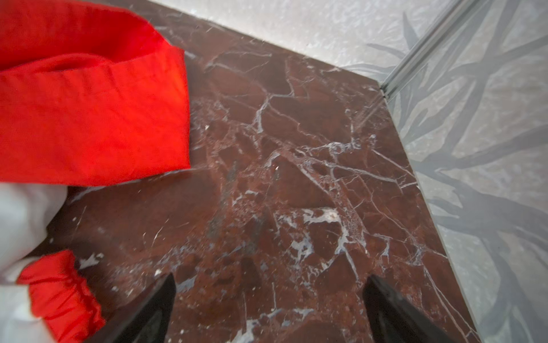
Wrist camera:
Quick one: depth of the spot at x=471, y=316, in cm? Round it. about 23 centimeters
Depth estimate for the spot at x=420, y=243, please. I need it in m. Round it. about 0.26 meters
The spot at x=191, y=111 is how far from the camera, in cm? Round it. about 25 centimeters
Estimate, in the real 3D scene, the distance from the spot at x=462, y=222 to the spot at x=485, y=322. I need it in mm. about 126 millimeters
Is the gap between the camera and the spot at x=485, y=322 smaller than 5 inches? nope
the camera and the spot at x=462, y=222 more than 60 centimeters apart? nope
